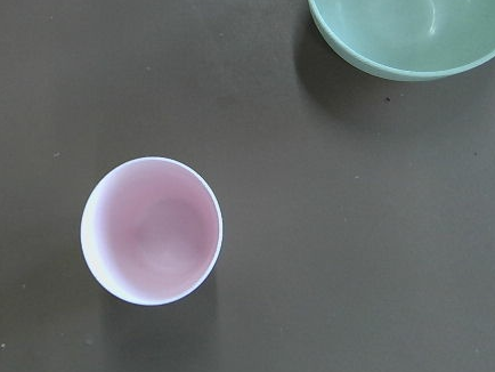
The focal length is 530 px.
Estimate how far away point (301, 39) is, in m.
0.377
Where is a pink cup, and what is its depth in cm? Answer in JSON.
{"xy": [152, 228], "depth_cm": 35.7}
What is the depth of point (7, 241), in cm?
37.0
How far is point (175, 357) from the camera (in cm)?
34.0
